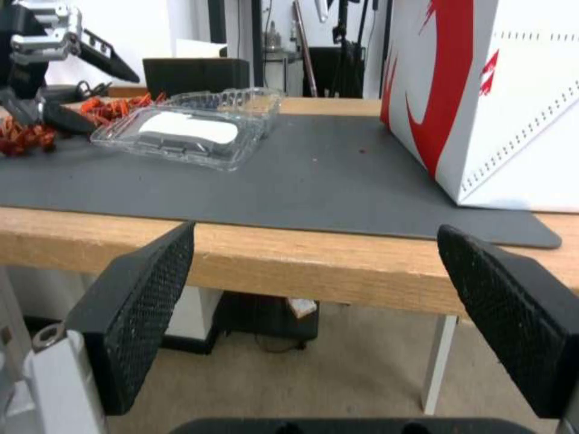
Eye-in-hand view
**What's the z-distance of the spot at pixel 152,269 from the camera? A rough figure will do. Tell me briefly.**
It's roughly 0.09 m from the lens.

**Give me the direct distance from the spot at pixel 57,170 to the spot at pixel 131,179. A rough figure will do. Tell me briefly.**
Best guess: 0.10 m.

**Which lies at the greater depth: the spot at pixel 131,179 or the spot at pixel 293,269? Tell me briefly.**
the spot at pixel 131,179

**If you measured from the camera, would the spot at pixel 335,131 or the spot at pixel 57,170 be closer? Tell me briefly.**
That would be the spot at pixel 57,170.

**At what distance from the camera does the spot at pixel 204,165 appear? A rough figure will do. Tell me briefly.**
I'd say 0.32 m.

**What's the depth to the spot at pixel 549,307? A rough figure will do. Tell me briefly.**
Depth: 0.07 m.

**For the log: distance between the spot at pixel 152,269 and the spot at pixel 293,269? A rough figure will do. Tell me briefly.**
They're about 0.09 m apart.

